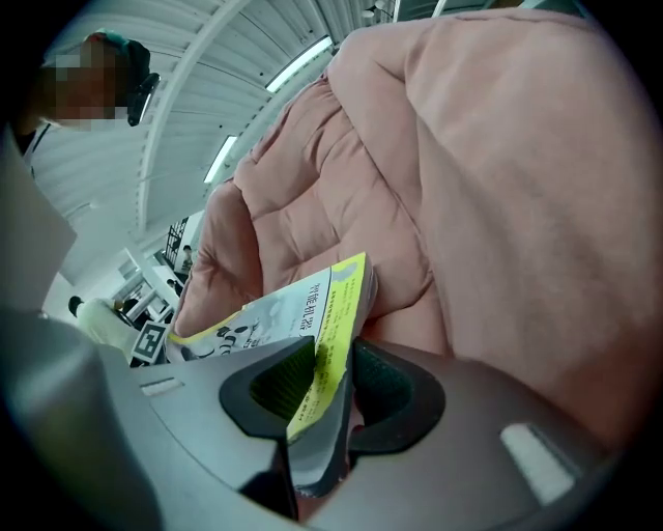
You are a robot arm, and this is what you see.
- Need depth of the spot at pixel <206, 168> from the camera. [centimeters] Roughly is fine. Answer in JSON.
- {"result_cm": 268}
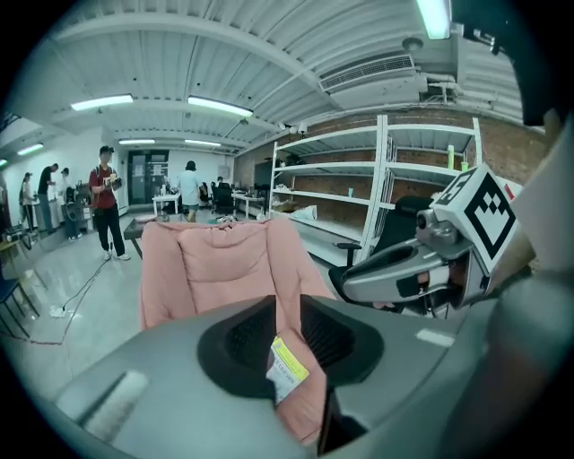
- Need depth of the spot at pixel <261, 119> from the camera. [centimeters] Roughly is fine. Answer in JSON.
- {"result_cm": 299}
